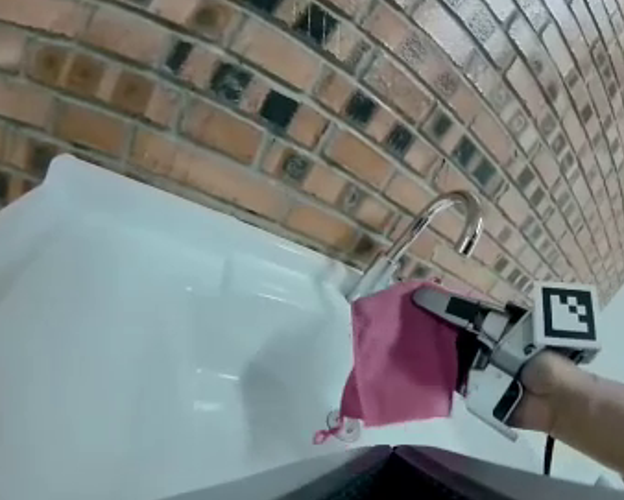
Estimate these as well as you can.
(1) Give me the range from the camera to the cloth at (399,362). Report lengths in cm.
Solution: 28.9 cm
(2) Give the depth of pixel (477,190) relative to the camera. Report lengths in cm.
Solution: 49.6 cm
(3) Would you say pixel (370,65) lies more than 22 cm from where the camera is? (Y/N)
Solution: Y
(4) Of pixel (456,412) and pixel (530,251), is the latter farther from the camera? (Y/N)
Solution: Y
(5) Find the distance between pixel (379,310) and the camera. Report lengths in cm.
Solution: 31.9 cm
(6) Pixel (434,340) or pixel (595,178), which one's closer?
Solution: Pixel (434,340)
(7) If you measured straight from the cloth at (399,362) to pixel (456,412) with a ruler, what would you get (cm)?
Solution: 34.5 cm
